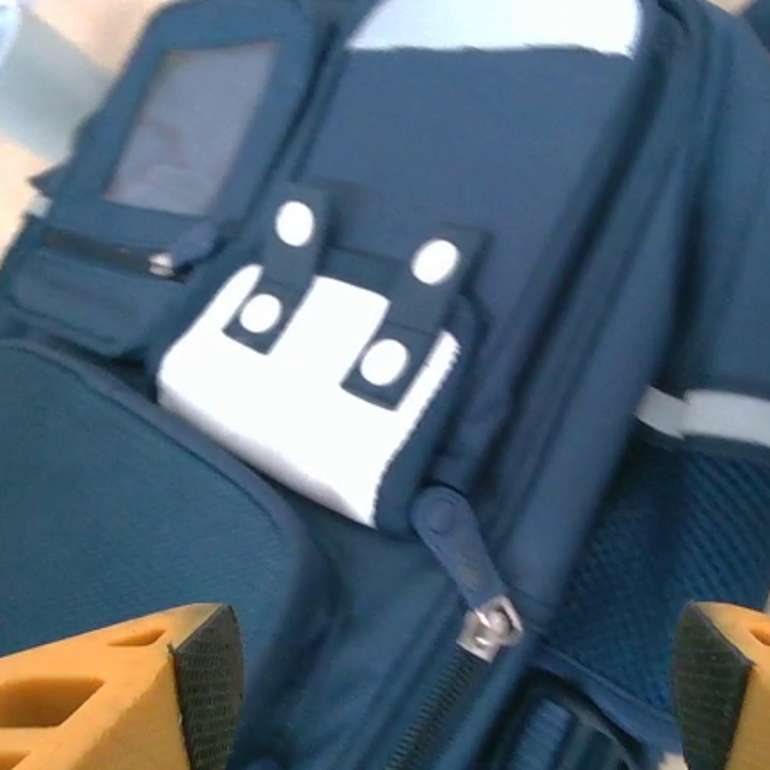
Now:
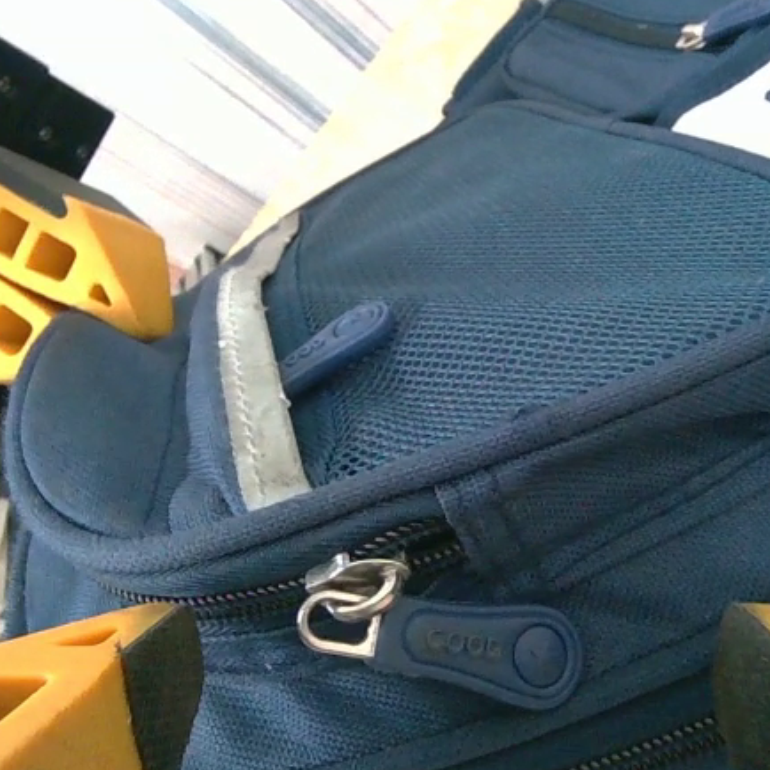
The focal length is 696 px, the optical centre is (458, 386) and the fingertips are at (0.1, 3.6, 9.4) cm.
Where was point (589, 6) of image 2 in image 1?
[75, 233]
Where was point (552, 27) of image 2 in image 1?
[48, 255]
